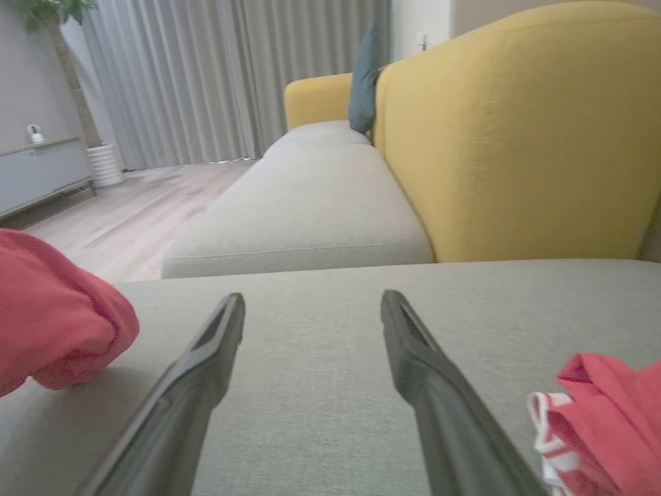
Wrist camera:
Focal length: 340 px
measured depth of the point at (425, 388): 3.0 inches
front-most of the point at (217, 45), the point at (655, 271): The point at (655, 271)
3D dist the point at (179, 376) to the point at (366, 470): 7.4 inches
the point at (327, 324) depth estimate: 13.6 inches
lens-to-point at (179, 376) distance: 2.8 inches
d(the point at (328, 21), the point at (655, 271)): 143.0 inches
